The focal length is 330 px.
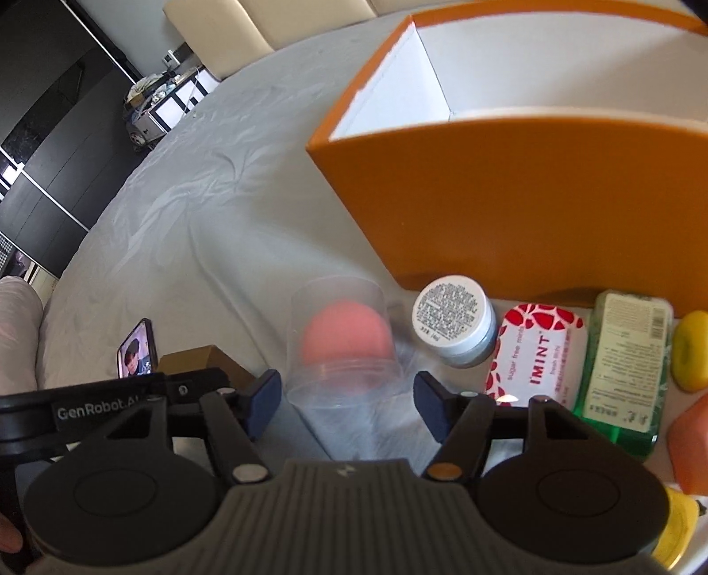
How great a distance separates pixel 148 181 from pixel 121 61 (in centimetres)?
162.4

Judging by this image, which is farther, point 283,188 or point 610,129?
point 283,188

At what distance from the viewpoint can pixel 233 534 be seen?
0.127ft

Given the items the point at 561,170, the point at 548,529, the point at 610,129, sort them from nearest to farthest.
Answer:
the point at 548,529, the point at 610,129, the point at 561,170

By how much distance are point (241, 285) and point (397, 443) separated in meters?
0.202

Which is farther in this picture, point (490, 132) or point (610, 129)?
point (490, 132)

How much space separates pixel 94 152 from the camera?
1.471m

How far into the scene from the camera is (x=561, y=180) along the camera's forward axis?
0.307 ft

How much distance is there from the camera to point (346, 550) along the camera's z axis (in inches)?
1.48

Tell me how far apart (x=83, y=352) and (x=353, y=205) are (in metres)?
0.566

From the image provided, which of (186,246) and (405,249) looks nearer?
(405,249)

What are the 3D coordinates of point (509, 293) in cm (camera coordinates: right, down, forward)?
(8.8, -0.2, 16.8)

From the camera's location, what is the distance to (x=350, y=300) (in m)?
0.179

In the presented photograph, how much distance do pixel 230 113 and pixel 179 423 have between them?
2.701ft

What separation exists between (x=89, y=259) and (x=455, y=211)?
982mm

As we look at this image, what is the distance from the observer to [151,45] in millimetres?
1249

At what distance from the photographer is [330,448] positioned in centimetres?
18.5

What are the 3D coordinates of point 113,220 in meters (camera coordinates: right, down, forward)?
(-0.689, -0.226, 0.787)

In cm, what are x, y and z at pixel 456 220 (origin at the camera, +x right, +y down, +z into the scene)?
(4.7, -3.3, 13.8)

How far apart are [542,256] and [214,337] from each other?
0.858ft

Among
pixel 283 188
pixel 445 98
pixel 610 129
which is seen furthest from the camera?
pixel 283 188

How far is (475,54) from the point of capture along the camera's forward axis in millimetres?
220

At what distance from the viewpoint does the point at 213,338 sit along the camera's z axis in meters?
0.282
